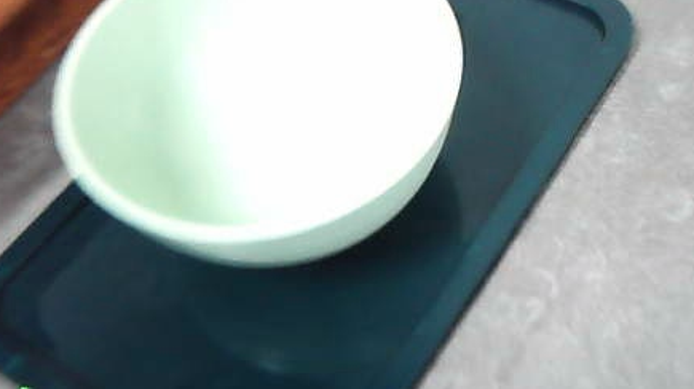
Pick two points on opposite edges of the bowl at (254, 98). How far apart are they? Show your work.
True size ≈ 12.7 cm
Opposite edges: (71, 44), (444, 138)
Size in pixels = sqrt((444 - 71)^2 + (138 - 44)^2) = 385 px
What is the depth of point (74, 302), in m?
0.270
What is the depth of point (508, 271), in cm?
27.0
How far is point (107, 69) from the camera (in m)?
0.246
